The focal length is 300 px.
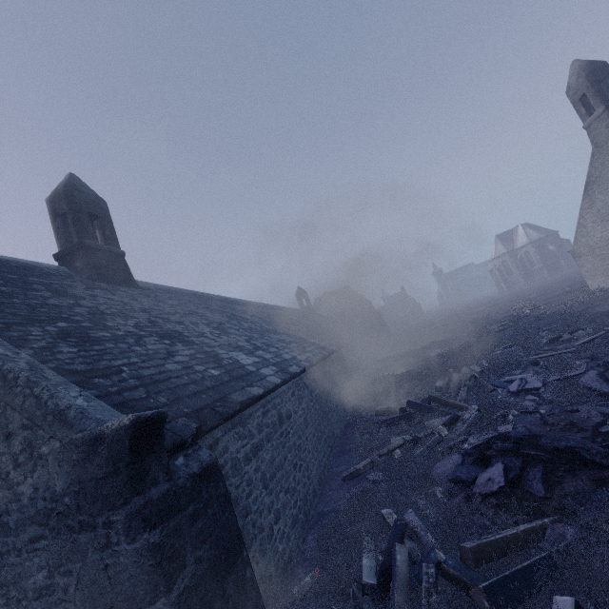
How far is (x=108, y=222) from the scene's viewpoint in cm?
1241

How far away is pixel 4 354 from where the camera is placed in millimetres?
3535

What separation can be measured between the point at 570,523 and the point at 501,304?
41033 millimetres

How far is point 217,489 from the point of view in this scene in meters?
3.65

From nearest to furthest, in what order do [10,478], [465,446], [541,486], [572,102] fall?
[10,478]
[541,486]
[465,446]
[572,102]

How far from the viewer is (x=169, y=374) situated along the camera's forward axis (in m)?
5.34

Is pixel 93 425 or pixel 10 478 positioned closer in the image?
pixel 93 425

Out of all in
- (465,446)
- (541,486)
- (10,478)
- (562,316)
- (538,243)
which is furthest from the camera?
(538,243)

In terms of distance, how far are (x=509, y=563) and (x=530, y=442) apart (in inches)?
85.1

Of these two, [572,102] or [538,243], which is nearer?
[572,102]

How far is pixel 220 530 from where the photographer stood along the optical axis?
3414 millimetres

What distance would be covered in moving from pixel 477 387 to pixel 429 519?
6.33 meters

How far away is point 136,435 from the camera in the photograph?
276 centimetres

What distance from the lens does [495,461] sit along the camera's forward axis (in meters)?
4.77

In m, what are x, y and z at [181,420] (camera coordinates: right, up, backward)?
(-1.64, -1.54, -4.04)

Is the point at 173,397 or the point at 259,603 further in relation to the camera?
the point at 173,397

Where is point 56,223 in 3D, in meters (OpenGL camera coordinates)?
(-9.12, 2.99, -11.20)

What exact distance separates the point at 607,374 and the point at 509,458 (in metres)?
4.34

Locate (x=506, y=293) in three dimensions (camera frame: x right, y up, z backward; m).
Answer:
(38.68, 2.09, -58.25)

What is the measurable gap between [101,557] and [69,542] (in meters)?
0.40

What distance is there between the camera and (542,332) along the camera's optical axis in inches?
571

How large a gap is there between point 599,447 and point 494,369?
733 centimetres

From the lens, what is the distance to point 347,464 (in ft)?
27.7
